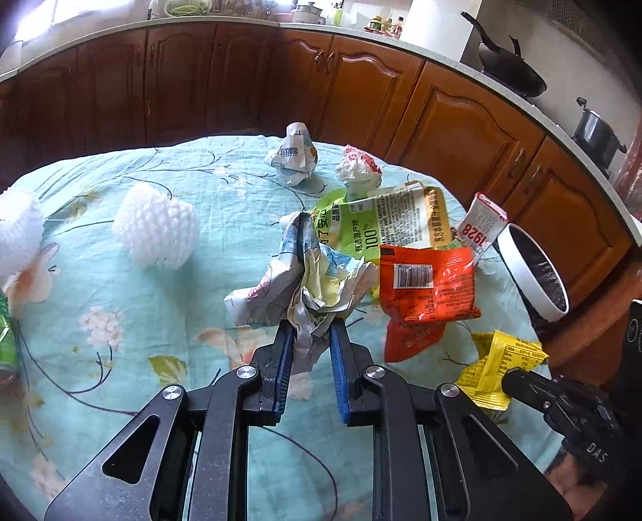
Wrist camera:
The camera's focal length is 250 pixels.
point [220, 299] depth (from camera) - 16.7 centimetres
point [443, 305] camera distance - 13.1 centimetres
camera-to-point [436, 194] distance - 16.5 centimetres
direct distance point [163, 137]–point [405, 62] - 120.3 centimetres
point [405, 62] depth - 59.7 centimetres
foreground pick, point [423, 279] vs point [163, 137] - point [423, 279]
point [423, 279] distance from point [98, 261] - 24.9 centimetres
